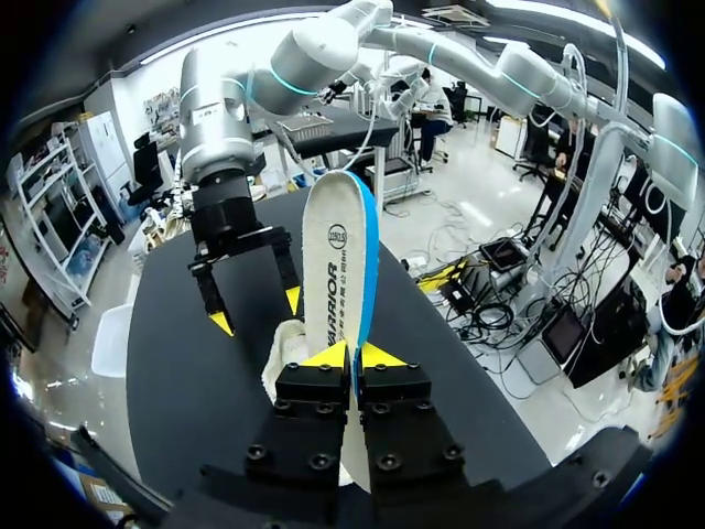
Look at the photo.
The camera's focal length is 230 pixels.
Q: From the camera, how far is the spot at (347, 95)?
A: 126.7 inches
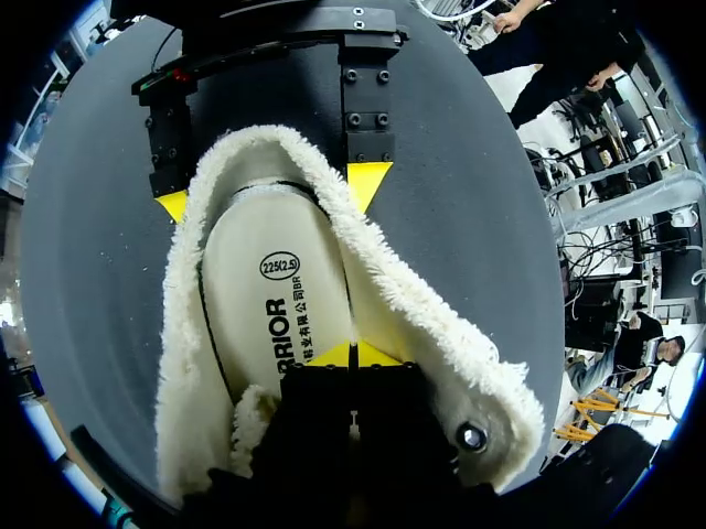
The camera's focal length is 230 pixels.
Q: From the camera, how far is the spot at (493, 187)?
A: 6.2 inches
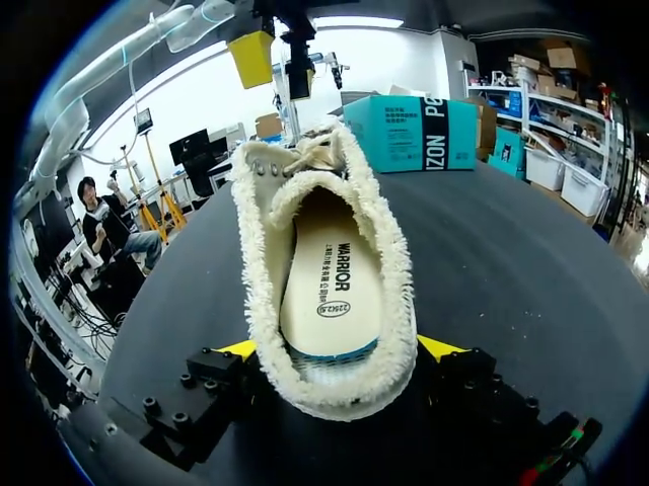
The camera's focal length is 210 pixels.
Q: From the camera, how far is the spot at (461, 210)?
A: 8.9 inches
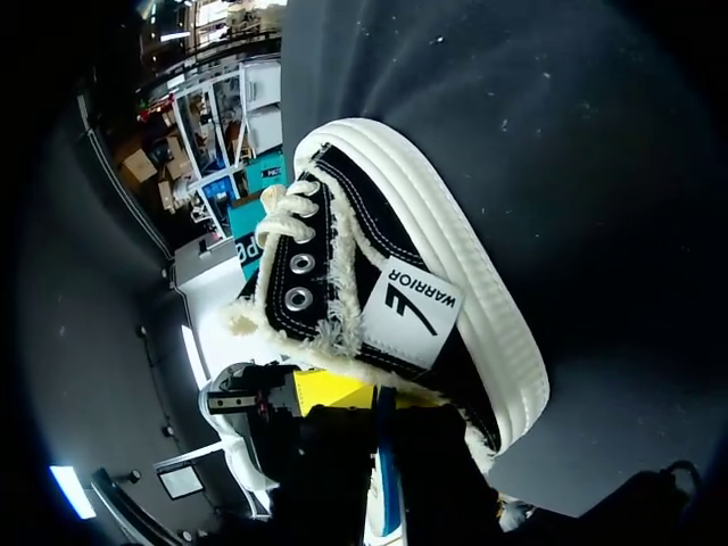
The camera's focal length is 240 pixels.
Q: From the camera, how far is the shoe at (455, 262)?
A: 3.7 inches
